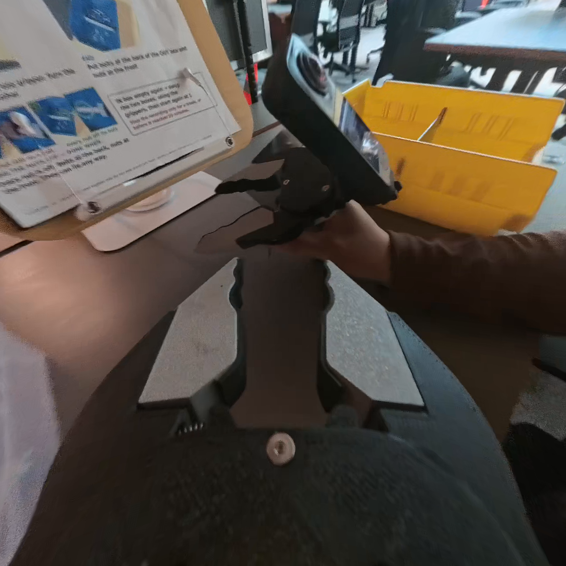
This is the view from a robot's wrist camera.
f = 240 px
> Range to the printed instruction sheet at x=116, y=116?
Around 10.4 inches.
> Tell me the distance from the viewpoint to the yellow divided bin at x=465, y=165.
Around 10.2 inches.
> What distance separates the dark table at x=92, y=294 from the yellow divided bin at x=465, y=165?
Around 18.1 inches.
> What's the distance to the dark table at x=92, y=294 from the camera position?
Around 11.6 inches.
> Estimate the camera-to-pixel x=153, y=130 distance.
Around 11.2 inches.
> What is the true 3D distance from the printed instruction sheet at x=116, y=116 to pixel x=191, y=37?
Around 5.9 inches.
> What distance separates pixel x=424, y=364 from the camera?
Around 2.8 inches.
